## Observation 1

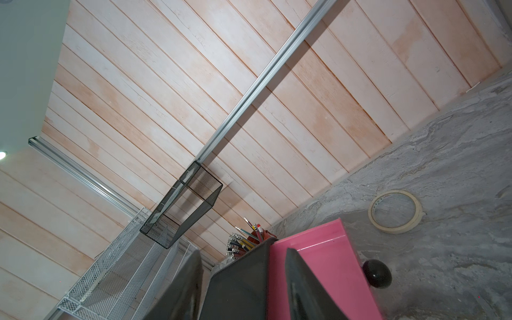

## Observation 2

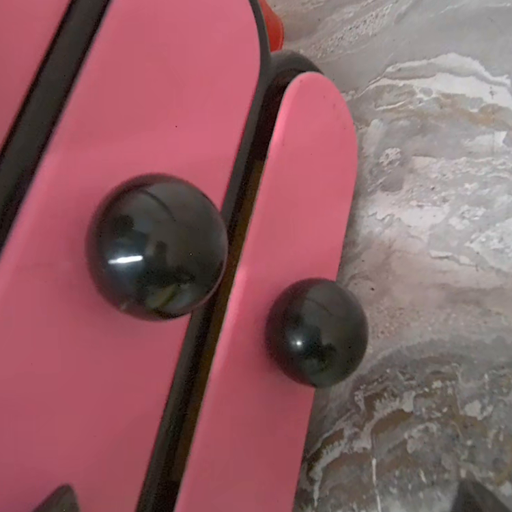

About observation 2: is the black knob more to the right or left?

left

